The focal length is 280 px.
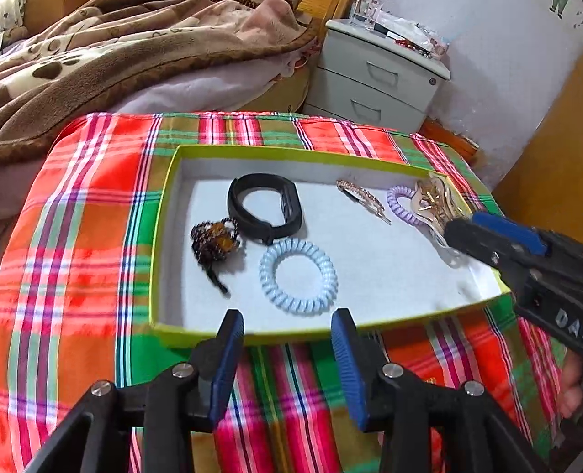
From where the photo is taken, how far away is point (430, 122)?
95.9 centimetres

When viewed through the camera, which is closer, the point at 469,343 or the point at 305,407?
the point at 305,407

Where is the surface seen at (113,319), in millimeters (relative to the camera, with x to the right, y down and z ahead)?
(-108, 50, 141)

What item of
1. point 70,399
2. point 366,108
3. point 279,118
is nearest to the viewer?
point 70,399

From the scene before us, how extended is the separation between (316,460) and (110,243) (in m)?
0.194

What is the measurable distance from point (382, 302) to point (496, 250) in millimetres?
96

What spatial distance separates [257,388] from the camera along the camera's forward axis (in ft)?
0.462

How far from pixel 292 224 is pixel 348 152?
14.4 centimetres

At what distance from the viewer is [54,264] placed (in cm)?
14.5

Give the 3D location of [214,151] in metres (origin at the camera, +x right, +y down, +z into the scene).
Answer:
(-0.063, -0.070, 0.217)

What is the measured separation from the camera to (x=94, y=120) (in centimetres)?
23.2

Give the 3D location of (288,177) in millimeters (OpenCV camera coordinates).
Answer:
(-3, -52, 247)

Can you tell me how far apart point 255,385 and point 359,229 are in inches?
5.91

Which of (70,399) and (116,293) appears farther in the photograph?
(116,293)

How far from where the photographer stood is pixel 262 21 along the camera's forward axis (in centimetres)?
61.2

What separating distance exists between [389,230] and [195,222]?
16.4 cm

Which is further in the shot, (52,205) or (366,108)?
(366,108)

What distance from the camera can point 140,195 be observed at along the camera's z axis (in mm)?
201

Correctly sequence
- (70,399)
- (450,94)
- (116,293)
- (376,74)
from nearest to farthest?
(70,399) → (116,293) → (376,74) → (450,94)

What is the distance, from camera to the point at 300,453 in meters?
0.122

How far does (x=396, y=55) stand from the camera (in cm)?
66.0

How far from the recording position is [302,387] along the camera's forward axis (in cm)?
14.7

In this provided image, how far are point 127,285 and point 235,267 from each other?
0.242 ft
